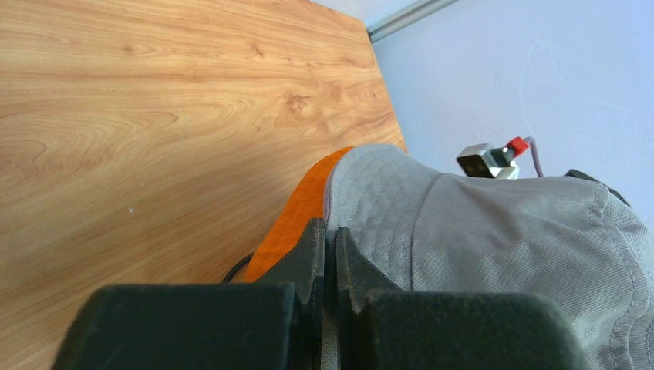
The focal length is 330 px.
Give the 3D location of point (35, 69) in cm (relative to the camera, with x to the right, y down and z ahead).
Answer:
(-16.4, -6.5, 18.1)

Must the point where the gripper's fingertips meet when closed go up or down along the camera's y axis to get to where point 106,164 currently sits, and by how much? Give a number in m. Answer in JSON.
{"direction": "up", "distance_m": 0.033}

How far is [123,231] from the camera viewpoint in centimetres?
19.8

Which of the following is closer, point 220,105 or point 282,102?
point 220,105

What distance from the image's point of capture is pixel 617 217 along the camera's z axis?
14.2cm

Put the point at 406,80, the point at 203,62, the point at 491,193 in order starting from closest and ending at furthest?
1. the point at 491,193
2. the point at 203,62
3. the point at 406,80

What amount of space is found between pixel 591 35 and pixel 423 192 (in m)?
0.661

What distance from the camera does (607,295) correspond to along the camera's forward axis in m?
0.120

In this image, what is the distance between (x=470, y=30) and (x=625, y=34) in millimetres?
258

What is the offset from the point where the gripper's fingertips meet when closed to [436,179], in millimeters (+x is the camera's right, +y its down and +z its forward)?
(59, -24, 39)

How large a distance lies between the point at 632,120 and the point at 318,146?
610 mm

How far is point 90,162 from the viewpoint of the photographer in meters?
0.192

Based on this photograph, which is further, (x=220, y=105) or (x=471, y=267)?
(x=220, y=105)

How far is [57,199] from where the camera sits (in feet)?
0.573

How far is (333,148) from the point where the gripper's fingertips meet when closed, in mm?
304

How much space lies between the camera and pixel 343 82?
1.713 ft

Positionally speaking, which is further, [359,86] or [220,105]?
[359,86]

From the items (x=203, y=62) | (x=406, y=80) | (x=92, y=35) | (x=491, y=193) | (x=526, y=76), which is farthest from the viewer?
(x=406, y=80)

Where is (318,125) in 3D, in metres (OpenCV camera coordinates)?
(-0.018, -0.081, 0.428)

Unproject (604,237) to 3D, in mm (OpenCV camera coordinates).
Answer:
(109, 20, 132)

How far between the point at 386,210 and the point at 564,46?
0.678 metres

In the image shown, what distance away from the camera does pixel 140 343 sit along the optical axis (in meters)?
0.031

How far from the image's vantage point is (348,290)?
0.075 m

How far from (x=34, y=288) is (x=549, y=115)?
0.792 meters

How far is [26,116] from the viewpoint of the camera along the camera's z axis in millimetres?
172

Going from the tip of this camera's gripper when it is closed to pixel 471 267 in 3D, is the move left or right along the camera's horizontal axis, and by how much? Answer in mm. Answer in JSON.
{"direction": "right", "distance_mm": 58}

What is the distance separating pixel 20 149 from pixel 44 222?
0.128 feet
